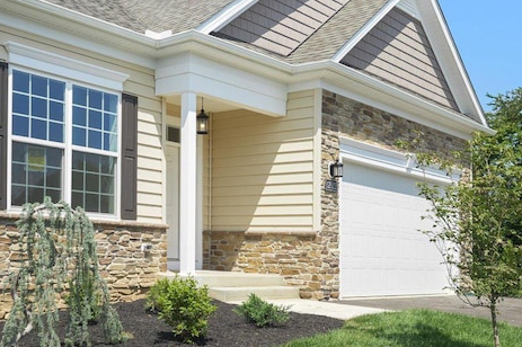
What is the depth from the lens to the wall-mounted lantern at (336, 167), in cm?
1332.8
